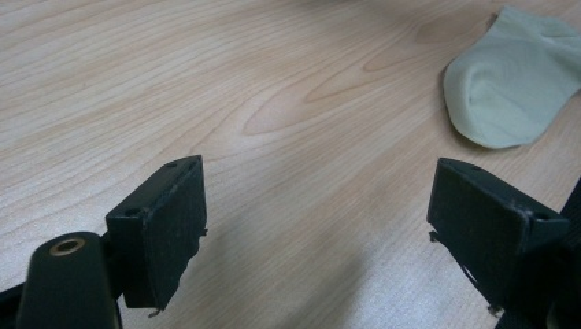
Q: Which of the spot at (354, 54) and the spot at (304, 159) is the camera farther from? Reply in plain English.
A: In this photo, of the spot at (354, 54) and the spot at (304, 159), the more distant one is the spot at (354, 54).
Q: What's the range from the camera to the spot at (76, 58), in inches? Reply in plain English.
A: Along the camera's viewing axis, the spot at (76, 58) is 5.6 inches out.
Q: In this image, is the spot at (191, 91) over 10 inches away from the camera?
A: no
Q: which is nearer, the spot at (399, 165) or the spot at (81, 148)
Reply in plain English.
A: Of the spot at (399, 165) and the spot at (81, 148), the one in front from the camera's view is the spot at (81, 148).
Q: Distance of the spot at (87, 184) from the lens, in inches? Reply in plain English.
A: From the viewpoint of this photo, the spot at (87, 184) is 4.4 inches away.
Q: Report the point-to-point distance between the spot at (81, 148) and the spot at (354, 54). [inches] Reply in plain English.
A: The distance of the spot at (81, 148) from the spot at (354, 54) is about 6.1 inches.
